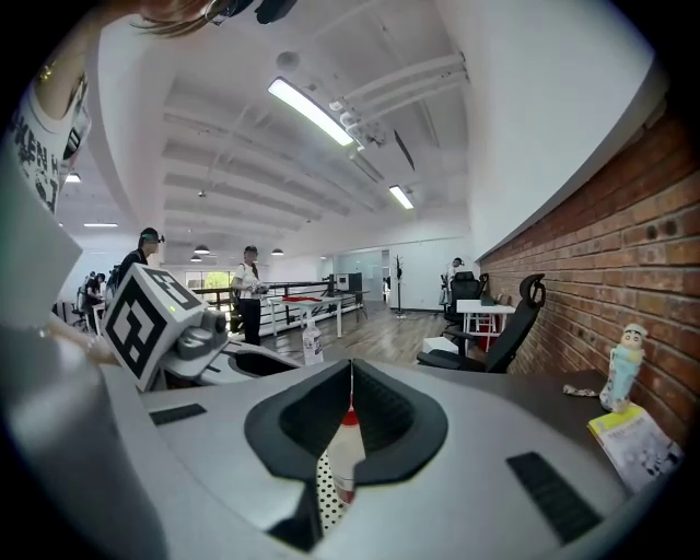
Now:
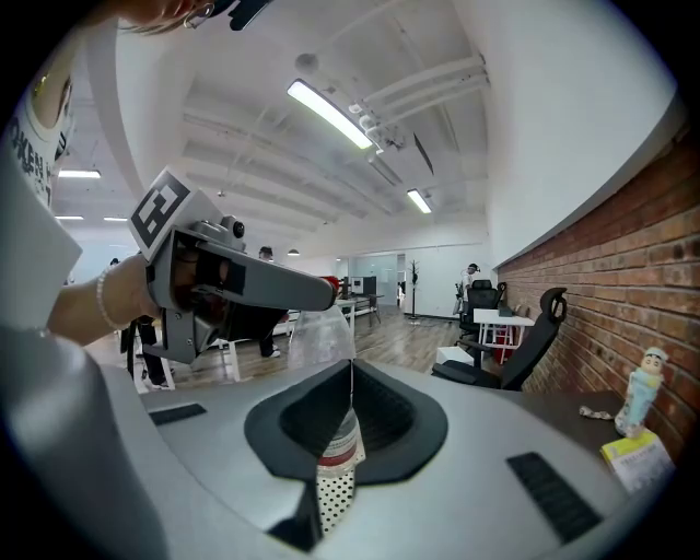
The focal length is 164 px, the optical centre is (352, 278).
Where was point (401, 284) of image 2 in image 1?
[387, 280]
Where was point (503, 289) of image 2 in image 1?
[485, 280]
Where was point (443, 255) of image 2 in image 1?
[426, 249]
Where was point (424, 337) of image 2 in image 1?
[411, 330]
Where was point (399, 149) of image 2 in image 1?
[380, 145]
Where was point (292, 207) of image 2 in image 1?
[275, 206]
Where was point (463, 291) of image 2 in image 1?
[447, 282]
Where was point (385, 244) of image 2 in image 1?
[369, 240]
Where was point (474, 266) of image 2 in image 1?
[458, 260]
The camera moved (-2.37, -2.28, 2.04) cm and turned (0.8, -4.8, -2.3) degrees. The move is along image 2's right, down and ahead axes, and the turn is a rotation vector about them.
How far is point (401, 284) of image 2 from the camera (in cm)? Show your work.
Same point in image 1: (387, 280)
Lens distortion: small
With the camera's turn undone = (387, 280) rotated by (-0.8, 4.8, 2.3) degrees = (402, 284)
Parallax in x = 402 - 401 = 1 px, too small to triangulate
Estimated depth ≈ 535.0 cm
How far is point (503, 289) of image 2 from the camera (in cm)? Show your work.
Same point in image 1: (485, 280)
Lens distortion: too large to triangulate
Estimated depth ≈ 240.2 cm
